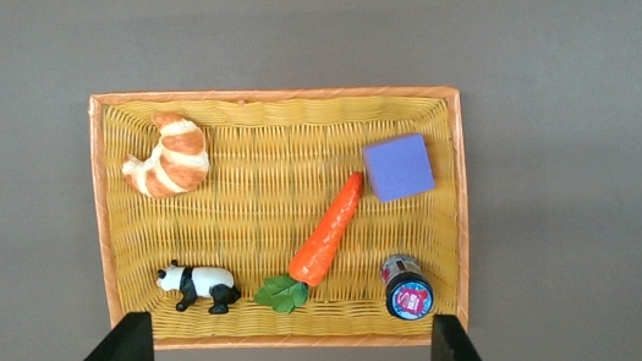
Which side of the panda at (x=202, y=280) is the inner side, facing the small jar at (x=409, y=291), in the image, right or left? right
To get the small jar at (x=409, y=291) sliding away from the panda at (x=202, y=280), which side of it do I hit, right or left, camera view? left
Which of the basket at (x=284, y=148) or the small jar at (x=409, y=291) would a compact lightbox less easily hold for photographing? the basket
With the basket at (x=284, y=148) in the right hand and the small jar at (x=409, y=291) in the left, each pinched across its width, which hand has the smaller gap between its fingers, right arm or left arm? left arm
